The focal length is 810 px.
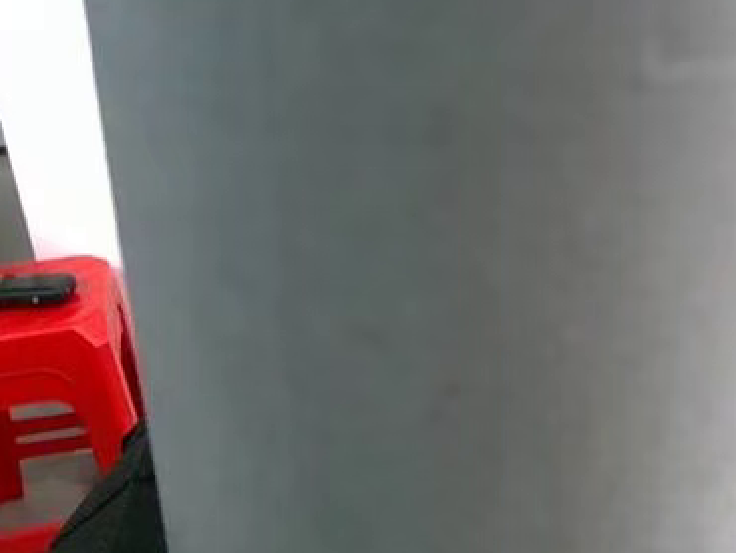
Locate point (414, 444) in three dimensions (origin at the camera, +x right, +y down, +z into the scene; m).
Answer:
(0.003, 0.010, 0.049)

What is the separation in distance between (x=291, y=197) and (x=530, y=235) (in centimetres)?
1.3

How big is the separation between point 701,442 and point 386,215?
2.5 cm

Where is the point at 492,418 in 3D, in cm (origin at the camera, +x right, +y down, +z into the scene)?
(0.7, 0.8, 4.8)

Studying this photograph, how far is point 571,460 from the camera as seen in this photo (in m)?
0.049

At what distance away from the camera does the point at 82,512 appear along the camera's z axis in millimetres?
75

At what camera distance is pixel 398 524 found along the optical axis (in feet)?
0.167

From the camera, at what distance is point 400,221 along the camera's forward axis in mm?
44

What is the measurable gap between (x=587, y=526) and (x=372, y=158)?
2.7 cm

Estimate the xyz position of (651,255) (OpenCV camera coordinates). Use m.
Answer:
(0.016, -0.001, 0.045)

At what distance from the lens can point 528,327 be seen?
0.150 feet

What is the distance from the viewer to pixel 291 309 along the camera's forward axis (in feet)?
0.155

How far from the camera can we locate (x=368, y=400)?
0.158 ft

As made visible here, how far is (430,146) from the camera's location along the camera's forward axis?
42mm

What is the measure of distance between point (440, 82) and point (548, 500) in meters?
0.026

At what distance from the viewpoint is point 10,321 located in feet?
3.321

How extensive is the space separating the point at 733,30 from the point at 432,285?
0.067ft
